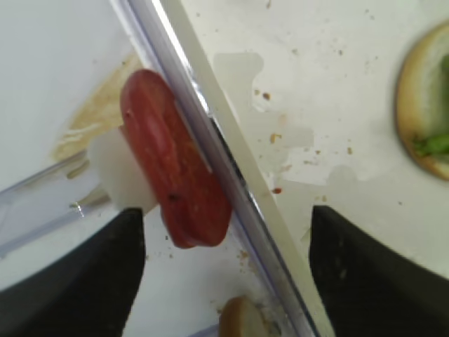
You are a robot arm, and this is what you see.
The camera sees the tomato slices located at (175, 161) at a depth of 14.8 centimeters.
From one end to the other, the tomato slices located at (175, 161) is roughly 8.6 centimeters.
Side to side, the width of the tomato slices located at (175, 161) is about 2.7 centimeters.
